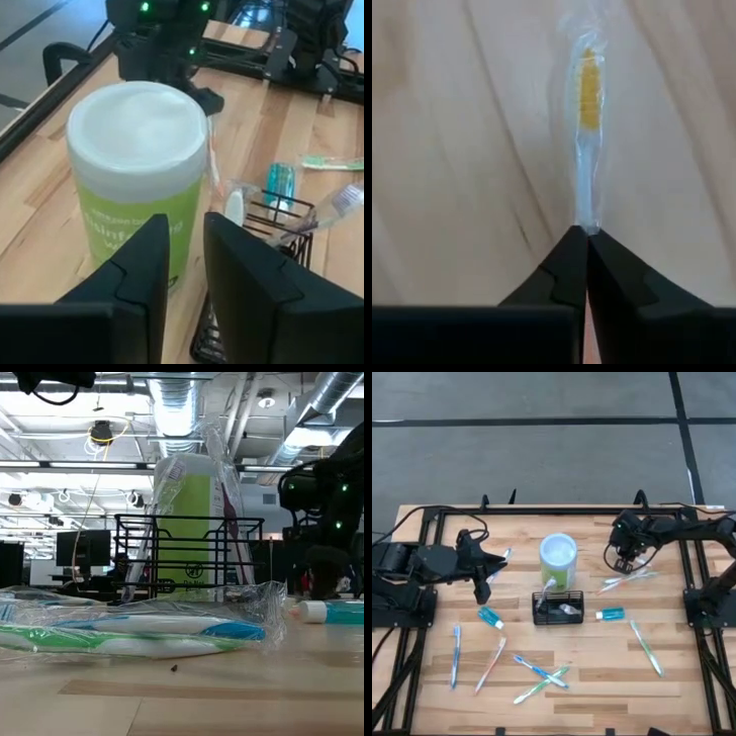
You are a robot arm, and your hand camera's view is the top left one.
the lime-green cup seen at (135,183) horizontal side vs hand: left
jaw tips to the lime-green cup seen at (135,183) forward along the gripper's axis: 5.0 inches
